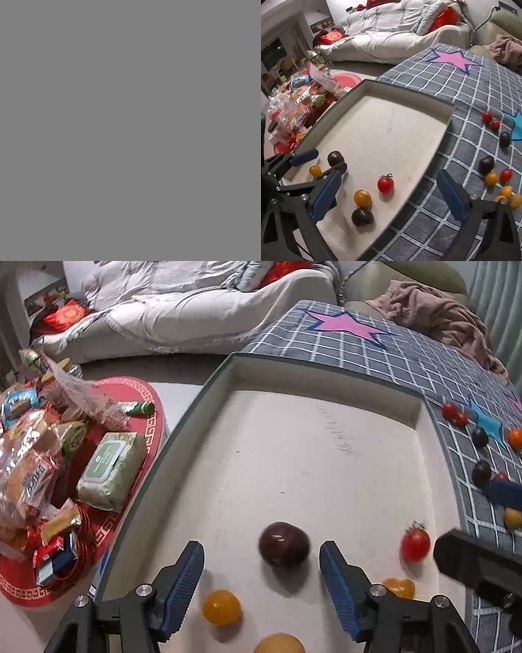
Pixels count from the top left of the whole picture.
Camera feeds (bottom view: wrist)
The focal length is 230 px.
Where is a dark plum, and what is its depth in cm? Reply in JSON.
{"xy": [284, 545], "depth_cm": 11.1}
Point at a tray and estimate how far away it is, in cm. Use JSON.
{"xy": [334, 454], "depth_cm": 17.4}
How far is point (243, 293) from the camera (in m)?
0.783
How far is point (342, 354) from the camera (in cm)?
28.4
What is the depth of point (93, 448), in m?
0.386
